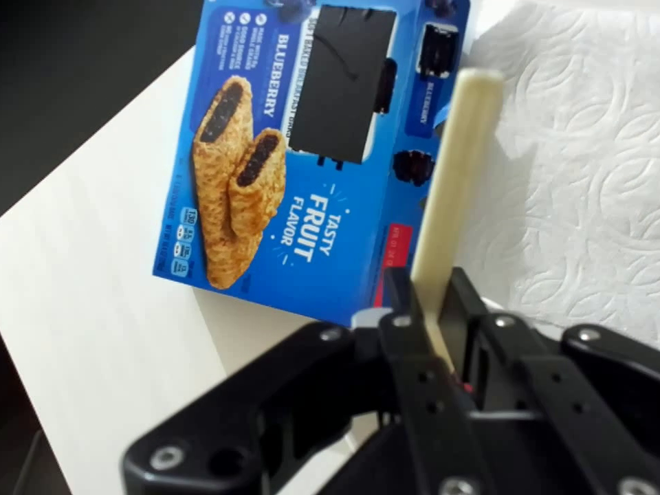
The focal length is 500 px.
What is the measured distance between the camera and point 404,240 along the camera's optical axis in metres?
0.28

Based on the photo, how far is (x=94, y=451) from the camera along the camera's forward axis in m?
0.39

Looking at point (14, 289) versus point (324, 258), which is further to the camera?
point (14, 289)

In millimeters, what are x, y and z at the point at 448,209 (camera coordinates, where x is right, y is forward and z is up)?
(34, 143, 11)

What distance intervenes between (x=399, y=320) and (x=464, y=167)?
4.5cm

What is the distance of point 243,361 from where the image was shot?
0.35 metres

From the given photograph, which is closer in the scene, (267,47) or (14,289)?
(267,47)

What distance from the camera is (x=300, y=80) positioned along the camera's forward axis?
11.77 inches

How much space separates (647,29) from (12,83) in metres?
0.82

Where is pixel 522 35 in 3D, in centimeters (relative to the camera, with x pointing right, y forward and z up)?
(11.5, 30.0, 12.6)

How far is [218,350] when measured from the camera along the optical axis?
35.9 centimetres

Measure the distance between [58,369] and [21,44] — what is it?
23.25 inches

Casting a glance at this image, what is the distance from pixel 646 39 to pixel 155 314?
0.36 metres

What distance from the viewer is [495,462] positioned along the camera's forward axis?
0.277 feet

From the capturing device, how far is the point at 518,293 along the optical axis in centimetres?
29.6

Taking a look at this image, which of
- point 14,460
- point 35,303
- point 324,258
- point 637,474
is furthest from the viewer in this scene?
point 14,460

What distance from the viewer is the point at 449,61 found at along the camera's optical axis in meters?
0.28

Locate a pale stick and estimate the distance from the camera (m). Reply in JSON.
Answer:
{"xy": [454, 179], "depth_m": 0.138}
